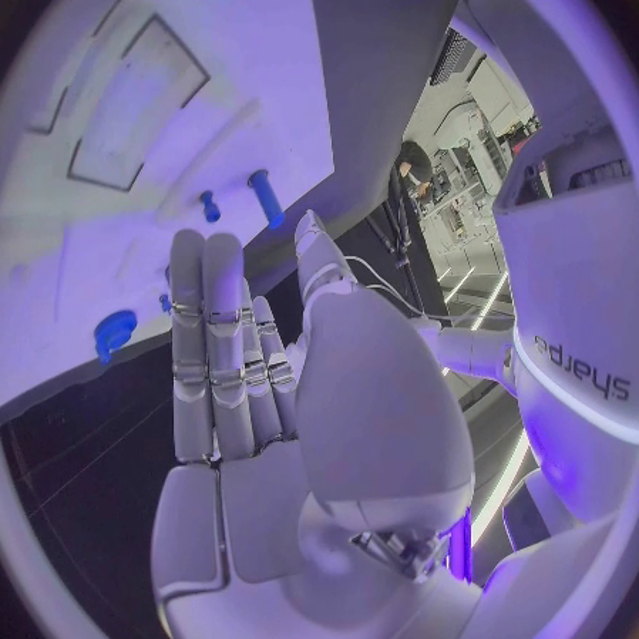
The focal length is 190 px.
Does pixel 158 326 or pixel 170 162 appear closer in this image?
pixel 170 162

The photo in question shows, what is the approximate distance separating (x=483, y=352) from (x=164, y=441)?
1.059m

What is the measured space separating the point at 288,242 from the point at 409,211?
1245 mm

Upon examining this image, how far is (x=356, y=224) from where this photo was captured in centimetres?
66.7

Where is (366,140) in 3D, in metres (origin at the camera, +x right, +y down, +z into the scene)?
(0.063, -0.195, 0.214)

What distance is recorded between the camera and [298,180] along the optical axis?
0.692 ft

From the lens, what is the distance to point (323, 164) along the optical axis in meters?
0.213

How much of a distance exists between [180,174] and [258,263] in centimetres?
30.1

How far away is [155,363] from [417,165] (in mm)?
2554

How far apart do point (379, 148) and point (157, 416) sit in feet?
3.210

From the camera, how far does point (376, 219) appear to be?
27.20 inches

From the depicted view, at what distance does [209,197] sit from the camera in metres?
0.130

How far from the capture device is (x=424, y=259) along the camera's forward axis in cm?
128.8

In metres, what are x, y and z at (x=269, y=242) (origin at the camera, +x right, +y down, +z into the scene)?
(-0.092, -0.113, 0.337)

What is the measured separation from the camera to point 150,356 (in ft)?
2.100

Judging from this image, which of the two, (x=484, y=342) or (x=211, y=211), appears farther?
(x=484, y=342)

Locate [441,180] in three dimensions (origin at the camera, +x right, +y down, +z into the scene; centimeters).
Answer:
(215.7, -198.5, 266.2)

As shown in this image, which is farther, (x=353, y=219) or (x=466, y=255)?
(x=466, y=255)

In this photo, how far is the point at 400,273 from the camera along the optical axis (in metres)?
0.685

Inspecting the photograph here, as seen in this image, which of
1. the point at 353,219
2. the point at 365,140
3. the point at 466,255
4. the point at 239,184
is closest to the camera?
the point at 239,184

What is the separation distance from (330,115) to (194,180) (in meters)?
0.130

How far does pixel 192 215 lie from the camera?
14.0 cm

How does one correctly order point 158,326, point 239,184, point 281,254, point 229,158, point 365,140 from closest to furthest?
point 229,158 < point 239,184 < point 365,140 < point 158,326 < point 281,254
